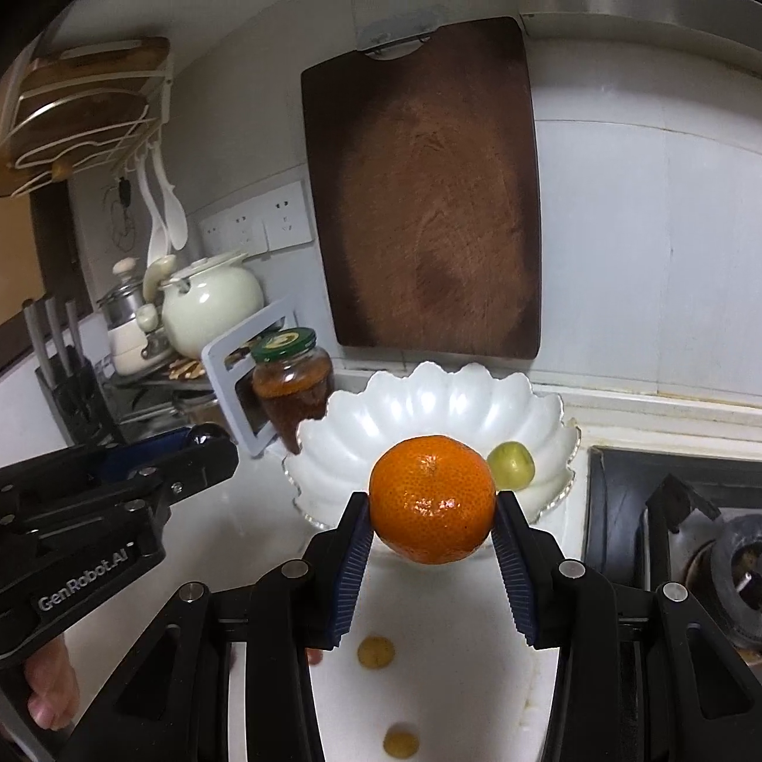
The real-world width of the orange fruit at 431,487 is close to 3.9 centimeters.
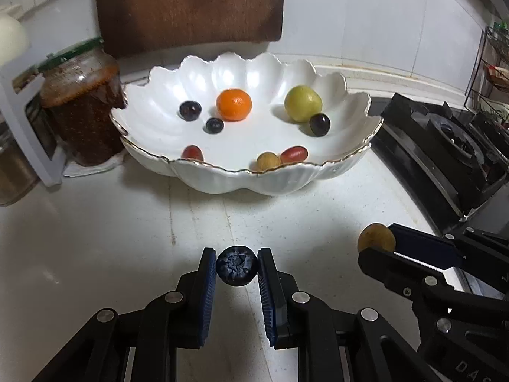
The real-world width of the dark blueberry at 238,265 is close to 2.2 centimeters.
